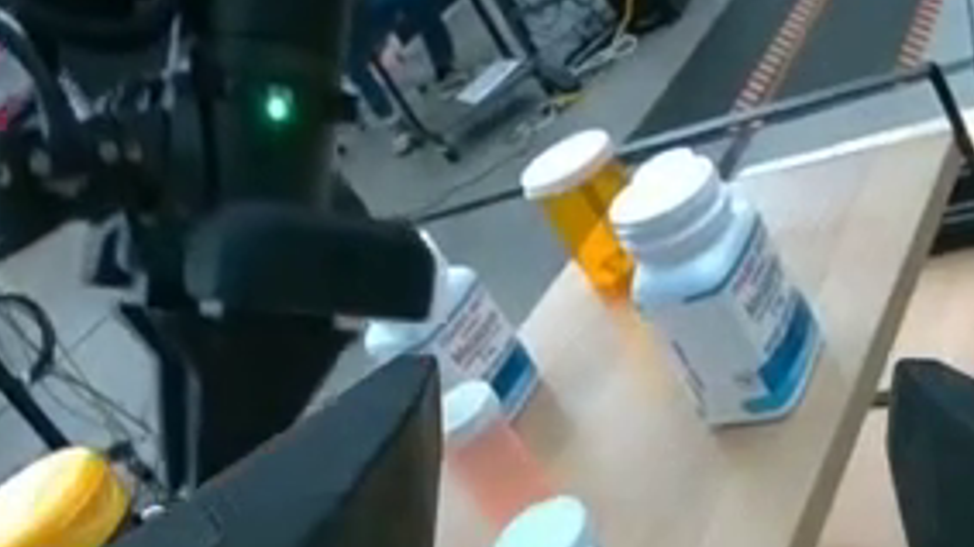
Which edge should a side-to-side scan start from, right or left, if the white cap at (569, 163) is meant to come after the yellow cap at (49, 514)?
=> Left.
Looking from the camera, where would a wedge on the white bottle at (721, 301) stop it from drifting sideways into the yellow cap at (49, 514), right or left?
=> Left.
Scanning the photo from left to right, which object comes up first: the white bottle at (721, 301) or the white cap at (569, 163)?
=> The white cap.
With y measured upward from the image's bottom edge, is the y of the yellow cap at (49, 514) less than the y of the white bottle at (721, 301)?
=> Yes.
